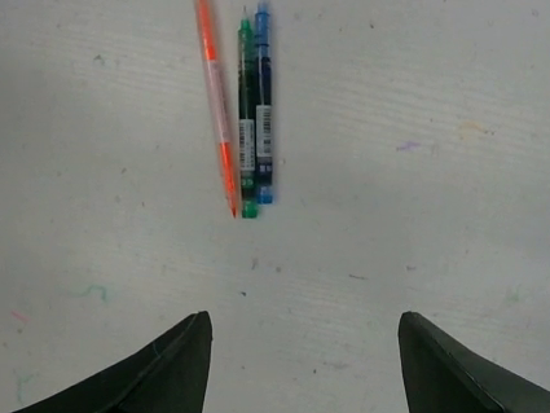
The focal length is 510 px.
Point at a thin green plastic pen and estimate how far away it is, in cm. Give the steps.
Pixel: (247, 53)
Edges: (246, 13), (248, 218)
Size in pixels = sqrt((248 - 246)^2 + (218 - 13)^2) = 205 px
Physical size ≈ 11.9 cm
Depth = focal length * physical size / size in pixels = 510 * 11.9 / 205 = 29.6 cm
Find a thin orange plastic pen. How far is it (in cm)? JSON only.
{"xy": [203, 11], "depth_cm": 29.4}
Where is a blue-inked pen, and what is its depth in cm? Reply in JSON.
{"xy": [262, 20], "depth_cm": 29.1}
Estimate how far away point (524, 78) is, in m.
0.284
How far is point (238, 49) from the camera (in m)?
0.297
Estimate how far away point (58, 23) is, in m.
0.311
